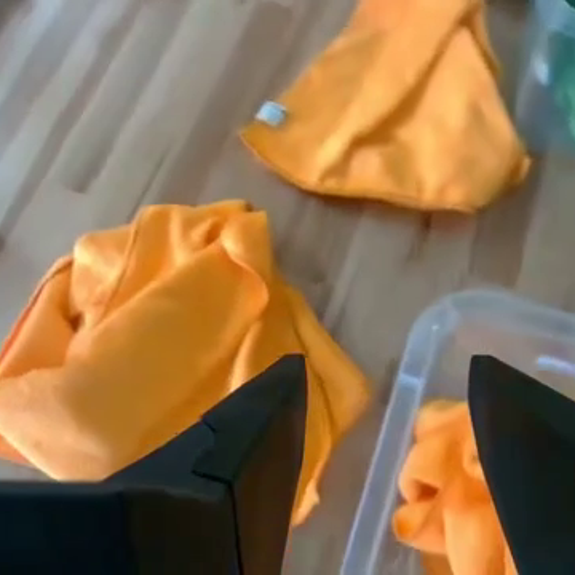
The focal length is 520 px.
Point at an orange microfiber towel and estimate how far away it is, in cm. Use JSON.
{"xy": [387, 128], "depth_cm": 43.2}
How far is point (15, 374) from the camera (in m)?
0.35
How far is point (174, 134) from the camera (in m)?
0.45
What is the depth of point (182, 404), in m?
0.35
